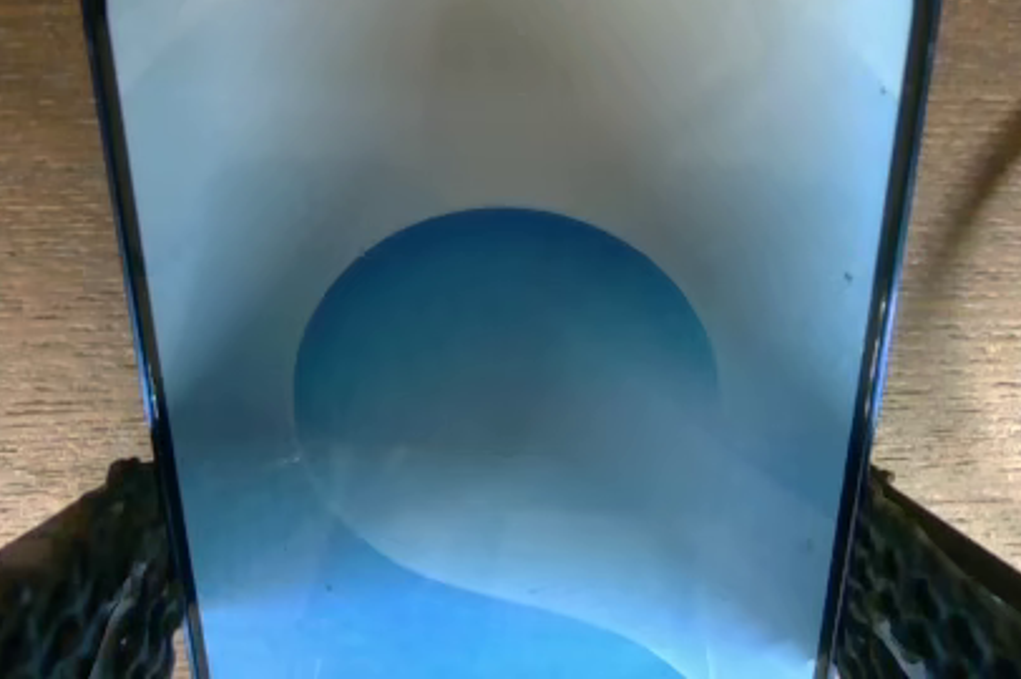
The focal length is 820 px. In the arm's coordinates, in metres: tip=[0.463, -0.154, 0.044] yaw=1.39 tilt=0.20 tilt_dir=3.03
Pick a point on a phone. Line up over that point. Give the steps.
Phone: at (511, 124)
Going straight down, the gripper lands at: (518, 517)
Offset right in the picture: about -0.001 m
Offset up in the picture: about 0.048 m
Picture right, in the arm's axes = (cos(yaw), sin(yaw)) = (cos(1.39), sin(1.39)) = (0.180, 0.984)
Picture up, in the arm's axes = (-sin(yaw), cos(yaw)) = (-0.984, 0.180)
Move = offset right * picture right + offset up * picture up = -0.001 * (0.180, 0.984) + 0.048 * (-0.984, 0.180) = (-0.047, 0.008) m
Target = tip + move = (0.463, -0.154) + (-0.047, 0.008) = (0.416, -0.146) m
Distance to move = sqrt((-0.047)^2 + 0.008^2) = 0.048 m
Lined up to begin with (within 0.02 m)? 0.048 >= 0.02, so no
